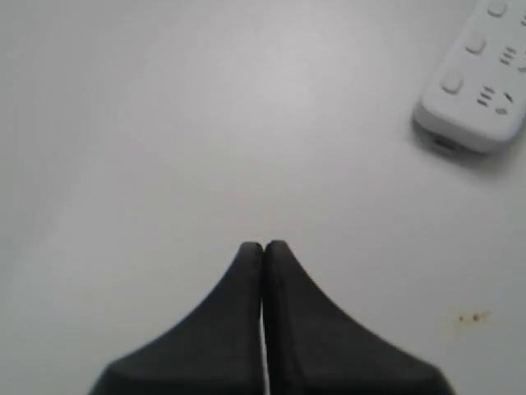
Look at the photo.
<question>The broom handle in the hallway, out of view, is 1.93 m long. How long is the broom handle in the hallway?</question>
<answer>1.93 m</answer>
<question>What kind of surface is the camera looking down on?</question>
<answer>A plain, pale, smooth surface</answer>
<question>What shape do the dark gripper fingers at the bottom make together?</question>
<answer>Together they form a dark, roughly triangular shape that narrows to a point at the top.</answer>
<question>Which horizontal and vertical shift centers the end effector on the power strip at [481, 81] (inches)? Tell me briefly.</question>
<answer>Jog 6.3 inches right and 1.3 inches up.</answer>
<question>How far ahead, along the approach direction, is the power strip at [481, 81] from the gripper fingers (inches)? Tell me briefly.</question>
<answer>The power strip at [481, 81]: 8.2 inches.</answer>
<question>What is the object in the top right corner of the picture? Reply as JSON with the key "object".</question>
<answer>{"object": "power strip"}</answer>
